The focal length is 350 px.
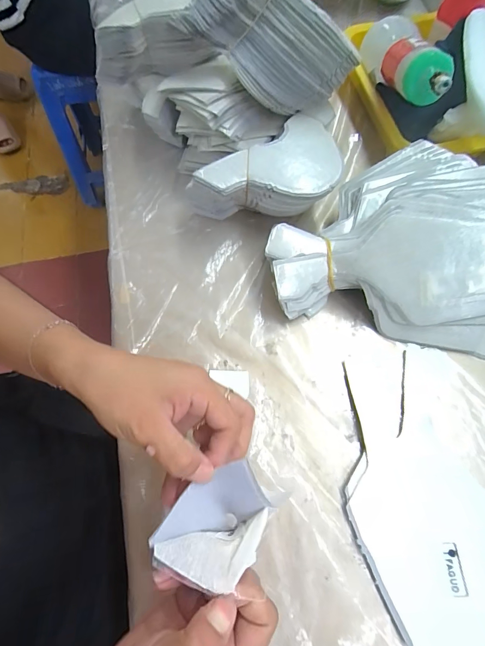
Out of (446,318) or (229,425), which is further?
(446,318)

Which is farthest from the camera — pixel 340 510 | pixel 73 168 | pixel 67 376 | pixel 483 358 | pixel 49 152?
pixel 49 152

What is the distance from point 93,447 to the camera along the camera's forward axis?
368 millimetres

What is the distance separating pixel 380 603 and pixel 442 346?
0.731 feet

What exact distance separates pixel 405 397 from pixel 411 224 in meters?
0.156

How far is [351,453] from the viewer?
0.308 meters

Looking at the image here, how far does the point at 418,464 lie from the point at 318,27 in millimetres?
388

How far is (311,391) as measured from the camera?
331mm

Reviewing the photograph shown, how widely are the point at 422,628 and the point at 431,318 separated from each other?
240 mm

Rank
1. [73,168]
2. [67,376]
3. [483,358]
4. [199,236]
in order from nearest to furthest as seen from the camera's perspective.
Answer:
[67,376] → [483,358] → [199,236] → [73,168]

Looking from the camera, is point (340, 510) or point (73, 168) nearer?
point (340, 510)

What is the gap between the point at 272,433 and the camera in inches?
12.58

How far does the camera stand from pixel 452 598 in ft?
0.853

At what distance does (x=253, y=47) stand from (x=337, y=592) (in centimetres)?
47.5

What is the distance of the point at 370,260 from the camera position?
316 mm

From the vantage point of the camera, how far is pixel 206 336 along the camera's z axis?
35.3 centimetres

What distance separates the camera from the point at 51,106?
1030 mm

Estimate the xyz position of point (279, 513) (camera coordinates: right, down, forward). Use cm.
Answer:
(3.1, 15.9, 29.1)

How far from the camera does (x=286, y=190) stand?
336 millimetres

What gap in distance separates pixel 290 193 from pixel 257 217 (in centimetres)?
8.4

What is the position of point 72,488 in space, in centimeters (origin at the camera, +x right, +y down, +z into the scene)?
(-16.8, 16.3, 34.4)

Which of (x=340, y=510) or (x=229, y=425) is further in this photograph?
(x=340, y=510)

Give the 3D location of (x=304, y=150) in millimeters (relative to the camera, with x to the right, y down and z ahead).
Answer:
(62, -173, 349)
